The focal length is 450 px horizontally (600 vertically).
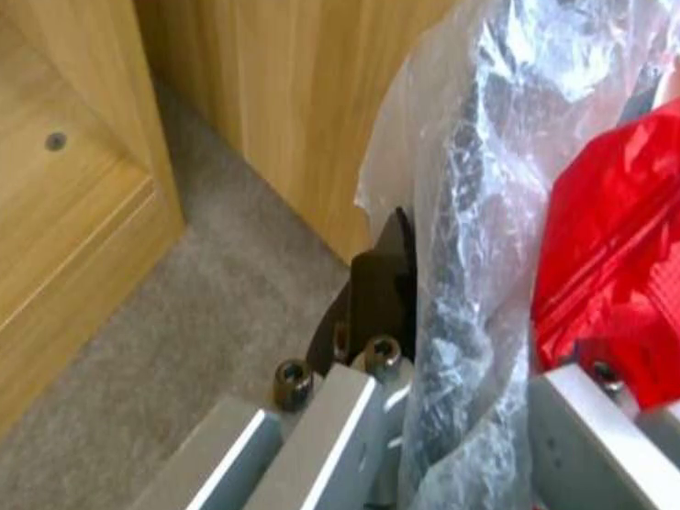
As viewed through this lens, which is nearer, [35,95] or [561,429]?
[561,429]

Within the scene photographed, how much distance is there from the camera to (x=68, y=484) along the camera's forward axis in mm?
368

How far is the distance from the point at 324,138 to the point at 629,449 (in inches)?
12.84

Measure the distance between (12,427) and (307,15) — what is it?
33.8 centimetres

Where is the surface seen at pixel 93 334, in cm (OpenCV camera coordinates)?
(-21.6, 5.2, 40.7)

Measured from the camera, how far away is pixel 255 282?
0.449m

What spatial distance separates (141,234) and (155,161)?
6.0 centimetres

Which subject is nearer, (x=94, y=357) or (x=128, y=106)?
(x=128, y=106)

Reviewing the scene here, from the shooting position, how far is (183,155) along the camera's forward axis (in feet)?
1.594

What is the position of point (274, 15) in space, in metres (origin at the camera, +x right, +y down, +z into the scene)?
(-0.048, -0.135, 0.337)

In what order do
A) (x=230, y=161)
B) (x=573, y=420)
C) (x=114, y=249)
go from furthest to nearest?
(x=230, y=161), (x=114, y=249), (x=573, y=420)

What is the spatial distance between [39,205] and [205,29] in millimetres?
172

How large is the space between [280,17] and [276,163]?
5.24 inches

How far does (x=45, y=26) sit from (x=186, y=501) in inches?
14.56

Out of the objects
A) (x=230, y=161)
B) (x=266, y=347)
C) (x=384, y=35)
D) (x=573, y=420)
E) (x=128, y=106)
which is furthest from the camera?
(x=230, y=161)

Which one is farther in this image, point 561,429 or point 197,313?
point 197,313

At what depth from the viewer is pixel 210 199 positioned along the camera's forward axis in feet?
1.550

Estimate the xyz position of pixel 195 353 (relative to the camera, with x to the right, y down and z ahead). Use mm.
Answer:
(-131, 67, 417)

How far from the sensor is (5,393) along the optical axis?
350 mm

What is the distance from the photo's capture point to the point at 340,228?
1.439 ft

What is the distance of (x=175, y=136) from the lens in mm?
493

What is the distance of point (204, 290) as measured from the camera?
43.8cm

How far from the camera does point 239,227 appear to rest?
0.467m
